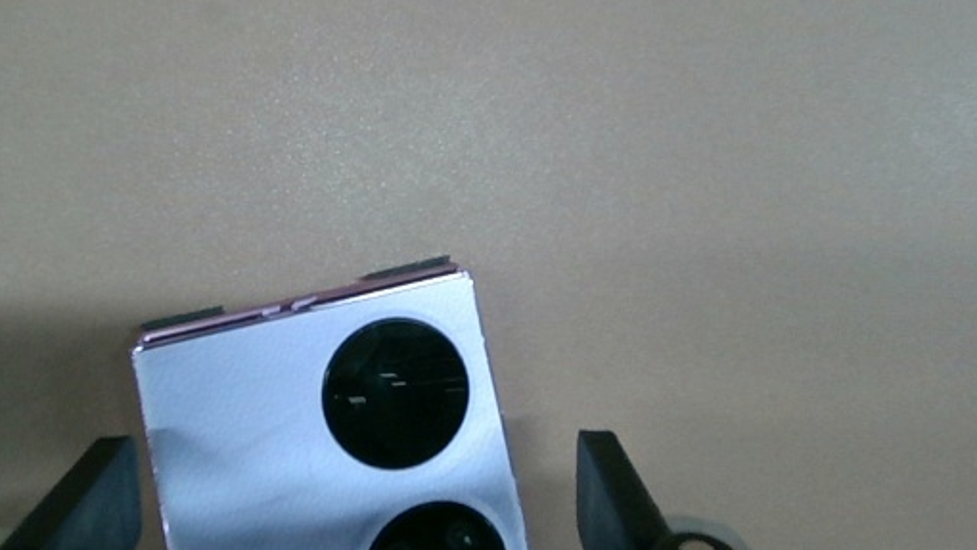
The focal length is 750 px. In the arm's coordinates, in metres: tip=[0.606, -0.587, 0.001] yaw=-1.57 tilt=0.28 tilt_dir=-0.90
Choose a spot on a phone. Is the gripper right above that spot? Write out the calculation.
Phone: at (336, 483)
Where the gripper would land: (361, 448)
Gap right in the picture ≈ -0.007 m
Gap up in the picture ≈ -0.003 m
Picture right, in the arm's axes = (cos(yaw), sin(yaw)) = (cos(-1.57), sin(-1.57)) = (0.001, -1.000)
Picture up, in the arm's axes = (-sin(yaw), cos(yaw)) = (1.000, 0.001)
Move = gap right × picture right + gap up × picture up = -0.007 × (0.001, -1.000) + (-0.003) × (1.000, 0.001) = (-0.003, 0.007) m
New position = tip + move = (0.606, -0.587) + (-0.003, 0.007) = (0.603, -0.580) m
Length of the move = √((-0.003)² + 0.007²) = 0.008 m
Lined up (within 0.02 m)? 0.008 < 0.02, so yes
